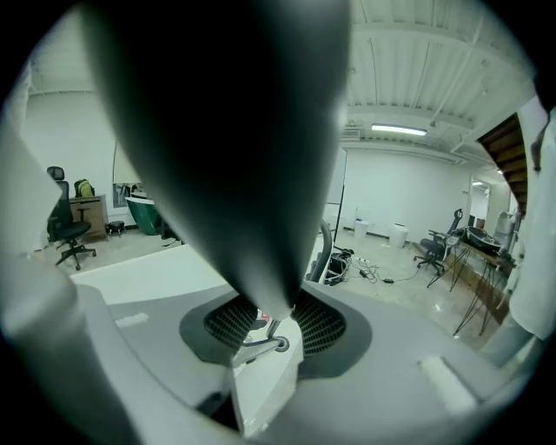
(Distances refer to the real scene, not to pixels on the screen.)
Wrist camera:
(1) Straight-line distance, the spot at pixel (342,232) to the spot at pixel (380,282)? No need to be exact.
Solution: 2.2 m
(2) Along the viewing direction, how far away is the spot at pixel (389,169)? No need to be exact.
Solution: 2.8 m
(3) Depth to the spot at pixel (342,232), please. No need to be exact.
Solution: 3.4 m
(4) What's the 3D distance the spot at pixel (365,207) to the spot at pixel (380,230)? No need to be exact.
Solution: 0.8 m
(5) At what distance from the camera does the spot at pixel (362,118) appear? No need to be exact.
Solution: 2.2 m
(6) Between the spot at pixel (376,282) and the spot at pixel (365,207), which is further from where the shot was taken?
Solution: the spot at pixel (365,207)
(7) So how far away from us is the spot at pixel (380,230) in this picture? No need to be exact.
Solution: 3.1 m
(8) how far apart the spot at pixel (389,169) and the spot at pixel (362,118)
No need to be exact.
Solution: 1.5 m
